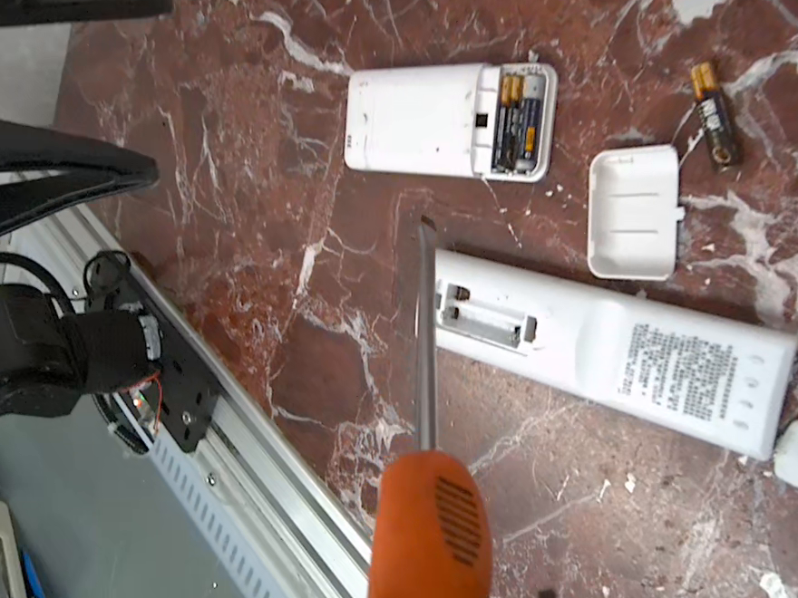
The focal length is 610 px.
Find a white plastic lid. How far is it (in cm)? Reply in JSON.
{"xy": [634, 175], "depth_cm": 28.4}
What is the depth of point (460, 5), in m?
0.336
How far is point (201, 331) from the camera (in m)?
0.498
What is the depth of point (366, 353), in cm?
39.3
